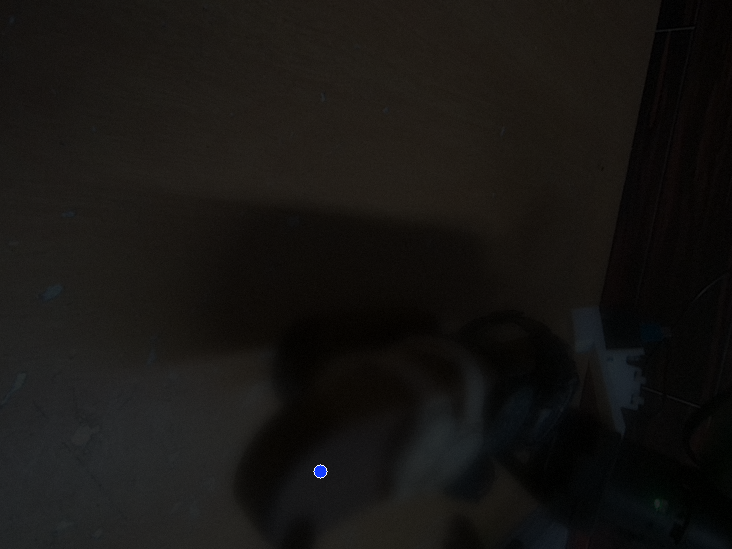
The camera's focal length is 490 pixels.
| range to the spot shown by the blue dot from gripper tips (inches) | 2.4 |
